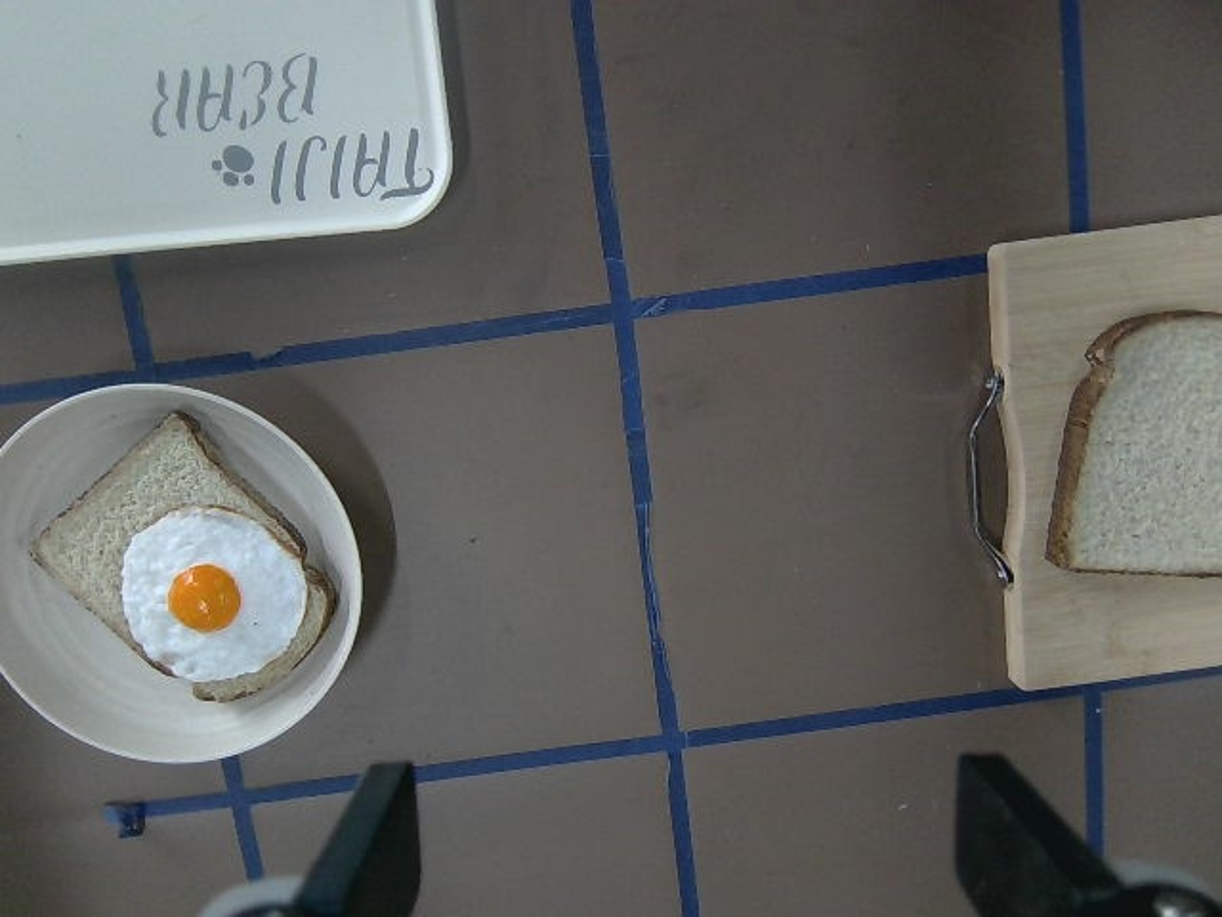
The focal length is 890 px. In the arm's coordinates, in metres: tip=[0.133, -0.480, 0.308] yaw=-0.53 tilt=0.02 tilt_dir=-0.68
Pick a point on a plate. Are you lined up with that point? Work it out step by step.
Plate: pixel (65, 663)
Going straight down, the gripper lands at: (626, 500)
Offset right in the picture: about -0.301 m
Offset up in the picture: about -0.079 m
Picture right, in the arm's axes = (cos(yaw), sin(yaw)) = (cos(-0.53), sin(-0.53)) = (0.863, -0.506)
Picture up, in the arm's axes = (-sin(yaw), cos(yaw)) = (0.506, 0.863)
Move = offset right * picture right + offset up * picture up = -0.301 * (0.863, -0.506) + (-0.079) * (0.506, 0.863) = (-0.300, 0.084) m
New position = tip + move = (0.133, -0.480) + (-0.300, 0.084) = (-0.167, -0.396) m
Length of the move = sqrt((-0.300)^2 + 0.084^2) = 0.312 m
Lined up (within 0.02 m)? 0.312 >= 0.02, so no
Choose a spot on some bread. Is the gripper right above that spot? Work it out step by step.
Bread: pixel (1138, 472)
Going straight down, the gripper lands at: (626, 500)
Offset right in the picture: about 0.259 m
Offset up in the picture: about 0.011 m
Picture right, in the arm's axes = (cos(yaw), sin(yaw)) = (cos(-0.53), sin(-0.53)) = (0.863, -0.506)
Picture up, in the arm's axes = (-sin(yaw), cos(yaw)) = (0.506, 0.863)
Move = offset right * picture right + offset up * picture up = 0.259 * (0.863, -0.506) + 0.011 * (0.506, 0.863) = (0.229, -0.122) m
New position = tip + move = (0.133, -0.480) + (0.229, -0.122) = (0.362, -0.602) m
Length of the move = sqrt(0.229^2 + (-0.122)^2) = 0.259 m
Lined up (within 0.02 m)? 0.259 >= 0.02, so no
